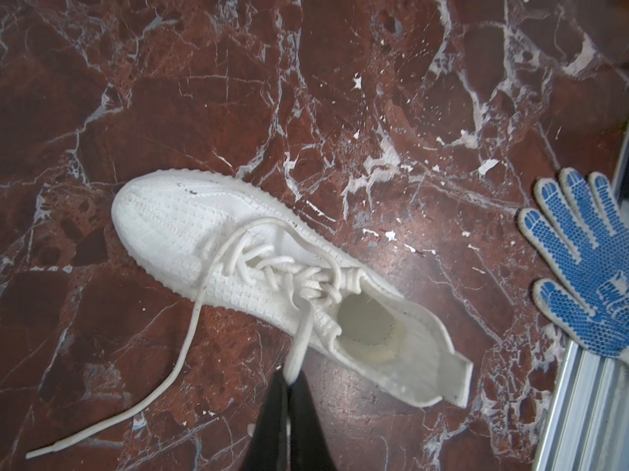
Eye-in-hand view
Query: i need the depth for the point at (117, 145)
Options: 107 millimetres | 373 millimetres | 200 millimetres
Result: 200 millimetres
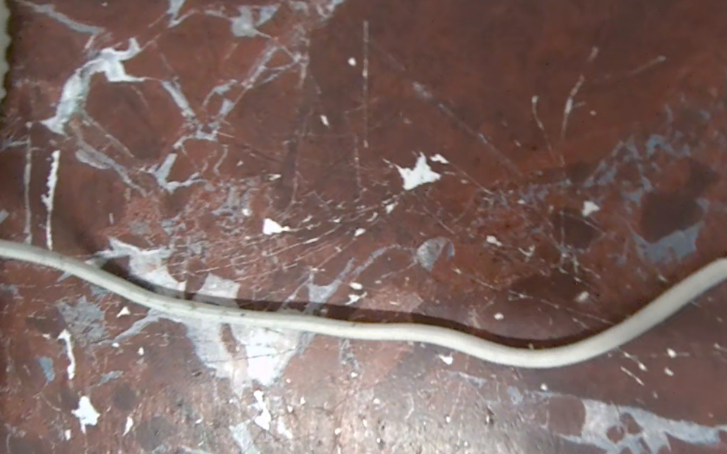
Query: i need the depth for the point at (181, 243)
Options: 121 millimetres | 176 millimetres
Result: 176 millimetres
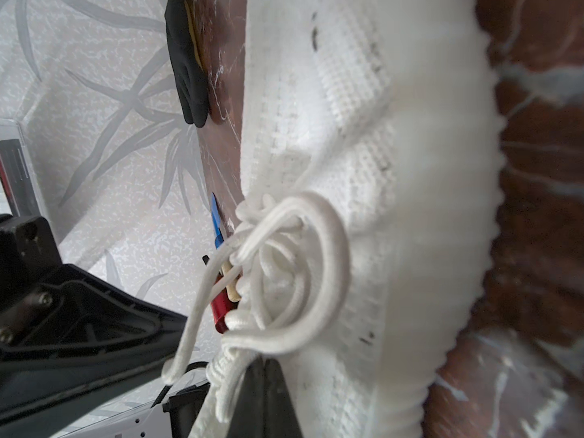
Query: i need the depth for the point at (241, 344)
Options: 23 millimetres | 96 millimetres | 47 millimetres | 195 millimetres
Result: 96 millimetres
